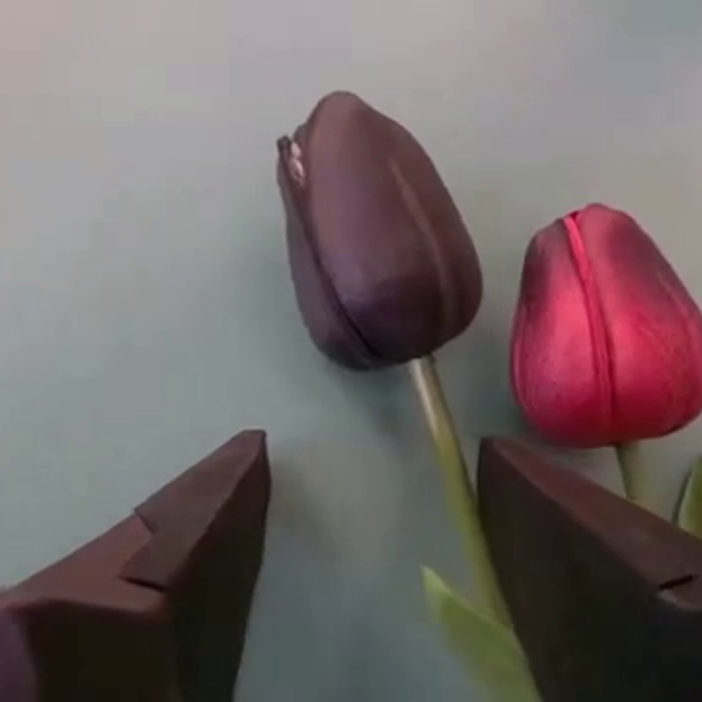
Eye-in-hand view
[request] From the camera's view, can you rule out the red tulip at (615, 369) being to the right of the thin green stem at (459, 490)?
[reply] no
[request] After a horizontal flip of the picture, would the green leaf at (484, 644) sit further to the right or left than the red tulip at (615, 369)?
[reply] right
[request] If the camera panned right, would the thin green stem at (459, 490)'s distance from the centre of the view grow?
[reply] no
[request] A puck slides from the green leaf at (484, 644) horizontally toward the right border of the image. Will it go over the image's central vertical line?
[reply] no
